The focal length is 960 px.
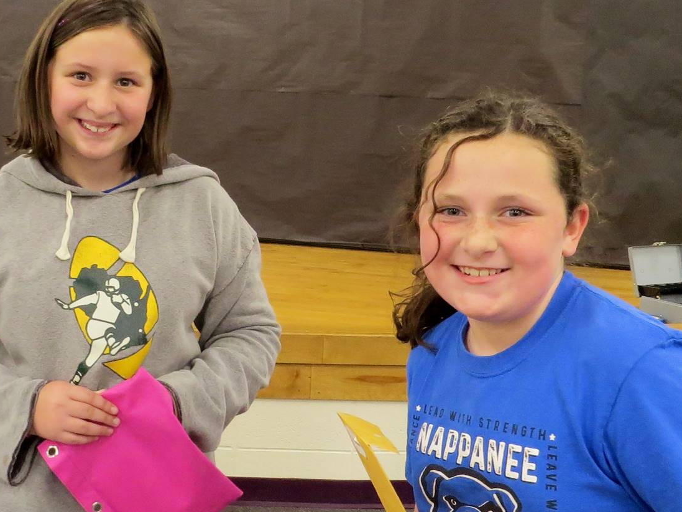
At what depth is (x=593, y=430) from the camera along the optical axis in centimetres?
94

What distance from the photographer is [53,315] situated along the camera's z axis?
1.26m

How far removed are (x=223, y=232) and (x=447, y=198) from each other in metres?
0.46

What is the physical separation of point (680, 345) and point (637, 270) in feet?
8.14

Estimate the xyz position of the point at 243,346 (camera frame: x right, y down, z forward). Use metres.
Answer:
(-0.14, 0.13, 1.39)

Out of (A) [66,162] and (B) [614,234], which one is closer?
(A) [66,162]

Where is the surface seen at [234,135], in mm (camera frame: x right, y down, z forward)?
(-509, -574, 4598)

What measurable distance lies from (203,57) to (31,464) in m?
3.56

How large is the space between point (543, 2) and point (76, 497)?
11.7 feet

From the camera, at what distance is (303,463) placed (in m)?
2.96

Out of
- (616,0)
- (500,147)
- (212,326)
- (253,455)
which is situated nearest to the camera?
(500,147)

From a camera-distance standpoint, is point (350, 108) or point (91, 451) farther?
point (350, 108)

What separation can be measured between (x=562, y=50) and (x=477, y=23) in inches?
14.9

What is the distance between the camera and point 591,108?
14.1 feet

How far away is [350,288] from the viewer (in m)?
3.65

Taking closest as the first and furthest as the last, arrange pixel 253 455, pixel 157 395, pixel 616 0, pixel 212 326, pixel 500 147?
1. pixel 500 147
2. pixel 157 395
3. pixel 212 326
4. pixel 253 455
5. pixel 616 0

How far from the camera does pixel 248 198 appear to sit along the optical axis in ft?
15.2

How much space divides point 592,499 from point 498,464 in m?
0.10

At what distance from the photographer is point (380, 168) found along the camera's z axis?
14.8 feet

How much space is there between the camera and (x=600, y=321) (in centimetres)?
98

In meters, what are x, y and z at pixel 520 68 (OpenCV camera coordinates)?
(0.77, -0.81, 4.34)

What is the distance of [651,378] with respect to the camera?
91 centimetres

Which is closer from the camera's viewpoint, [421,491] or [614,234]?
[421,491]
